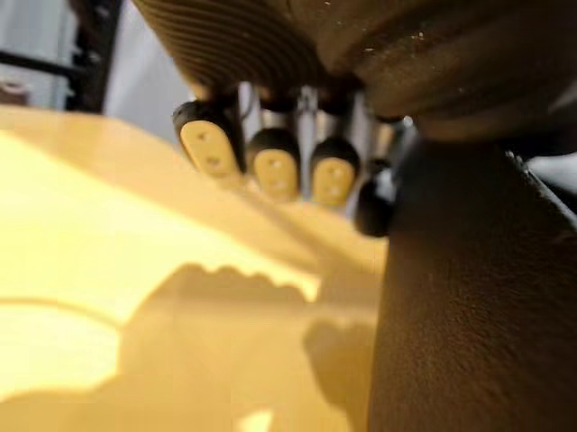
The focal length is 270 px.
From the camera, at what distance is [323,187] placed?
0.094 m

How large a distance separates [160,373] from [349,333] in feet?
0.309

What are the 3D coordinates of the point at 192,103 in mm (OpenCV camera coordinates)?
(-31, -36, 82)

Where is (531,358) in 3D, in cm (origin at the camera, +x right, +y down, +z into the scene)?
(3.0, 1.7, 3.4)

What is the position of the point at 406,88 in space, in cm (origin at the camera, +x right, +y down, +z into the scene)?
(2.3, -2.8, 5.7)

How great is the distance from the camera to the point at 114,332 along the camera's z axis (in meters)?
0.101

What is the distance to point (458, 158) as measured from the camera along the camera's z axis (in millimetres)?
67

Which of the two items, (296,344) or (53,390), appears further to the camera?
(296,344)

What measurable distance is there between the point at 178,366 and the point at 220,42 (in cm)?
10.3

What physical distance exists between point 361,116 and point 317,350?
10.5 cm

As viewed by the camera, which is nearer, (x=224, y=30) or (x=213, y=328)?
(x=224, y=30)

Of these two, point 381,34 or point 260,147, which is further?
point 260,147

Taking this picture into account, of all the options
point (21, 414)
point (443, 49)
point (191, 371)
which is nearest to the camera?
point (443, 49)

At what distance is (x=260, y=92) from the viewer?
0.078 m

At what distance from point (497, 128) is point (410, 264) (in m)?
0.036

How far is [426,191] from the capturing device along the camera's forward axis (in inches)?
2.84

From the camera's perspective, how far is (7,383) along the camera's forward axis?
7.4 centimetres

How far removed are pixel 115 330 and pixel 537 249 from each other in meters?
0.125

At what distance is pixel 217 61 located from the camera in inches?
2.66

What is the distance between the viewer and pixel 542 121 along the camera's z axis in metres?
0.058

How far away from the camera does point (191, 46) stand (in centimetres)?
6.4

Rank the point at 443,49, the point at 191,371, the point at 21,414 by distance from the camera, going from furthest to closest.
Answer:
the point at 191,371
the point at 21,414
the point at 443,49

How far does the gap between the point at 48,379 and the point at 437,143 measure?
13.4 cm
